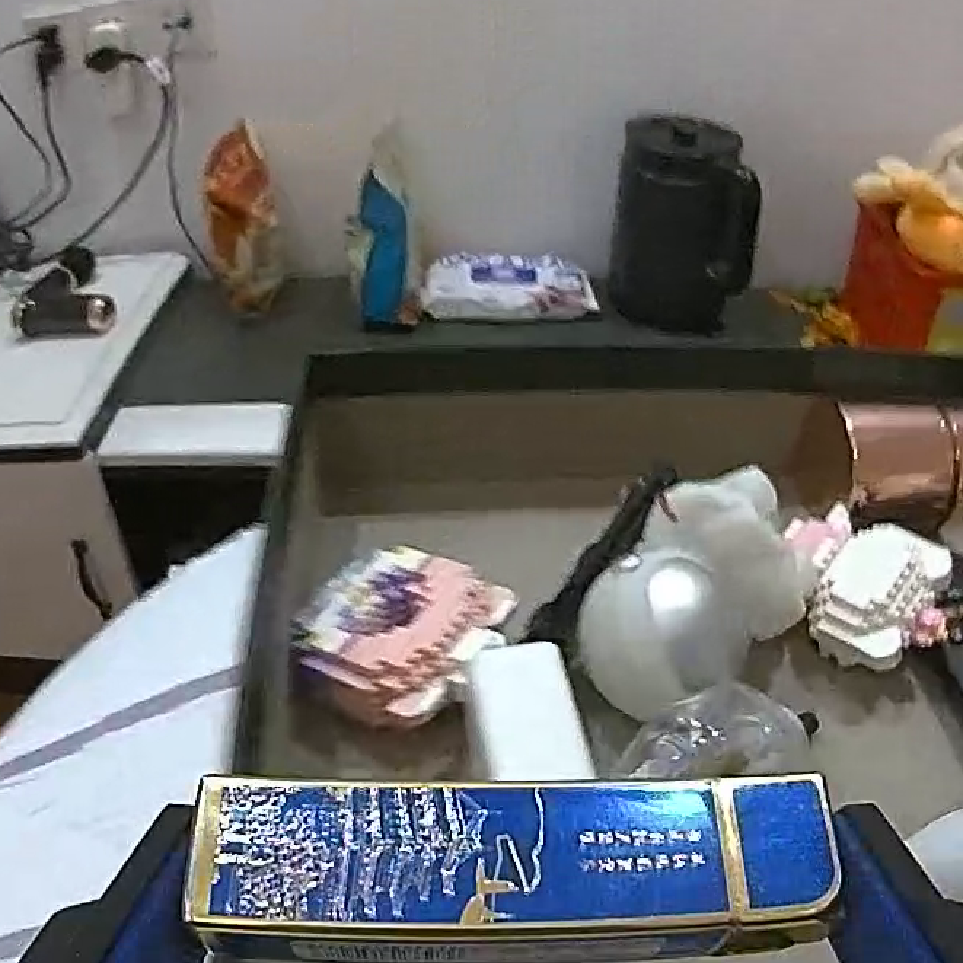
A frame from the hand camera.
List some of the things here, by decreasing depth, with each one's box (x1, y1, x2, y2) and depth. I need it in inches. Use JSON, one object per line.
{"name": "white wet wipes pack", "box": [422, 253, 599, 321], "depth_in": 39.2}
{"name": "black kettle", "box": [609, 114, 760, 332], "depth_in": 34.2}
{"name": "clear plastic container", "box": [615, 682, 817, 779], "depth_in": 8.4}

